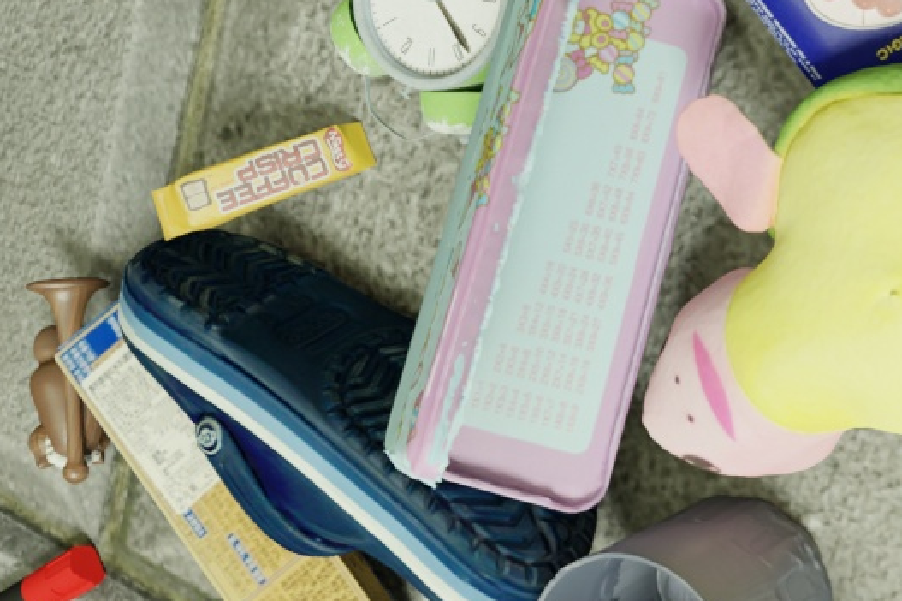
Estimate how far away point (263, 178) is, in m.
0.695
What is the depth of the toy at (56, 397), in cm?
79.7
